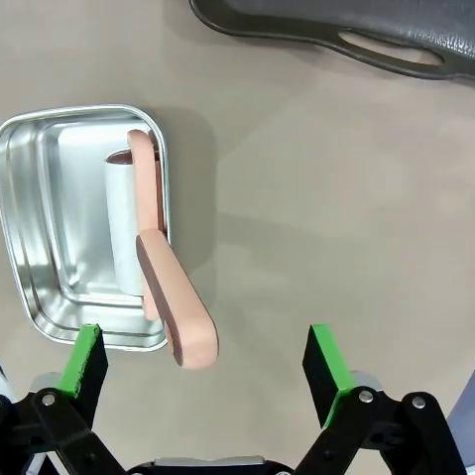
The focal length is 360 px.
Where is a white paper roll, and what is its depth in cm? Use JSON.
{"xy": [119, 172], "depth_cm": 22.5}
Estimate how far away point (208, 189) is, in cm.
27.4
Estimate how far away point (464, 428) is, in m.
1.49
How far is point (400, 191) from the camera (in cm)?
26.3
